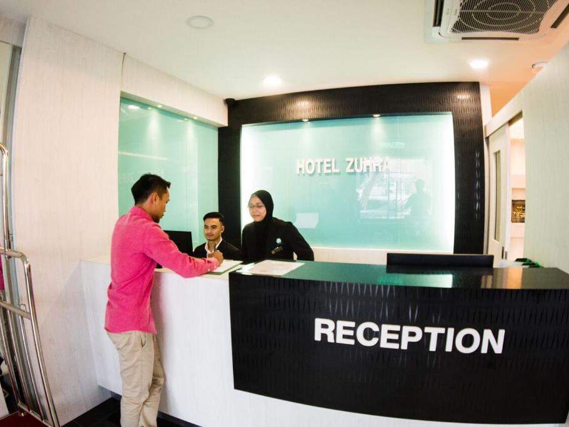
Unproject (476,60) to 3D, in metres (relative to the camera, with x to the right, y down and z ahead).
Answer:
(1.95, -1.55, 3.08)

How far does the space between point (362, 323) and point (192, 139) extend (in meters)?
3.43

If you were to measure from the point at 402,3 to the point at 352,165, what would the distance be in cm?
210

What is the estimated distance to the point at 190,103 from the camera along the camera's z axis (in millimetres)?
3769

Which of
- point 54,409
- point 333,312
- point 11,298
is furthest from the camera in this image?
point 11,298

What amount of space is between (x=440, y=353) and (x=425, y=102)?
3.23 metres

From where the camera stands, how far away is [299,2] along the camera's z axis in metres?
2.14

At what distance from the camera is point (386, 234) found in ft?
13.0

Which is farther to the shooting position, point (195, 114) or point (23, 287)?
point (195, 114)

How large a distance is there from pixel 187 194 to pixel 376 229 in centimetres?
252

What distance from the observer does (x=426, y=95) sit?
12.2 ft

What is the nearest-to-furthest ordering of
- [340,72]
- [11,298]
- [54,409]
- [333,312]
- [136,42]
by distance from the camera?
1. [333,312]
2. [54,409]
3. [11,298]
4. [136,42]
5. [340,72]

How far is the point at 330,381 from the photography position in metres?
1.54

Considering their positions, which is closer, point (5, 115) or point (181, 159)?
point (5, 115)

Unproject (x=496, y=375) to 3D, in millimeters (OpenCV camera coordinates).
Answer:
(980, 746, 1399)

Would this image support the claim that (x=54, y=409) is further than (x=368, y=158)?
No

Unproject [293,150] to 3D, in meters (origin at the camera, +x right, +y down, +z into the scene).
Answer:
(0.13, -0.90, 4.32)

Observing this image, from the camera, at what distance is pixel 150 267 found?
1858 mm

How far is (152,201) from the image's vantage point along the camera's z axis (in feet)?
6.17

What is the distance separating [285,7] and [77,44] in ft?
5.56

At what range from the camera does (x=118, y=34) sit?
251cm

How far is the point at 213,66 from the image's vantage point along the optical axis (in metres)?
3.22

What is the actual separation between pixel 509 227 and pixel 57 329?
4081mm
